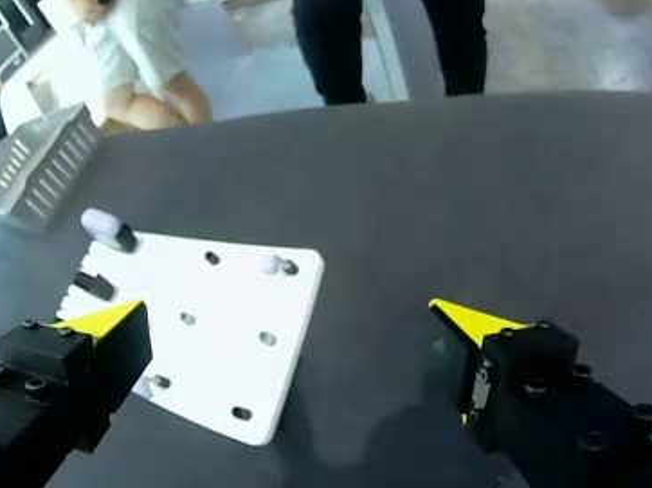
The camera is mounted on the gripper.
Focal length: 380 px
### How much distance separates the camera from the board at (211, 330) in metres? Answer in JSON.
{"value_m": 0.299}

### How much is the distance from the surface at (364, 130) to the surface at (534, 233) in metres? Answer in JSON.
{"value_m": 0.197}

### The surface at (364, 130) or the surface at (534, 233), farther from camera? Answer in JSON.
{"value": "surface at (364, 130)"}

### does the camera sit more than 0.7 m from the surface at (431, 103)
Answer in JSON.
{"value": false}

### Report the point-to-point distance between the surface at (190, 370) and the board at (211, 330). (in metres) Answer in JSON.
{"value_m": 0.039}

